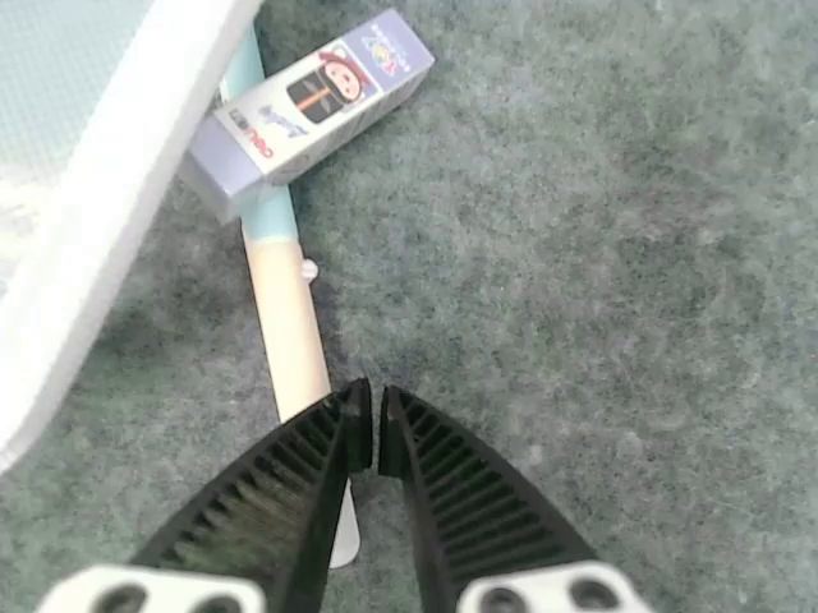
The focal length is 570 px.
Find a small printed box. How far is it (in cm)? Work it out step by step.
Location: (279, 128)
Endpoints: (192, 186), (415, 37)
Apparent size = √((415 − 192)² + (186 − 37)²) = 268 px
Actual size ≈ 6.1 cm
Distance = focal length × actual size ÷ apparent size = 570 × 6.1 ÷ 268 = 13.0 cm
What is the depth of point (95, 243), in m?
0.09
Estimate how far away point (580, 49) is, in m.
0.15
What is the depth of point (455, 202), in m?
0.15
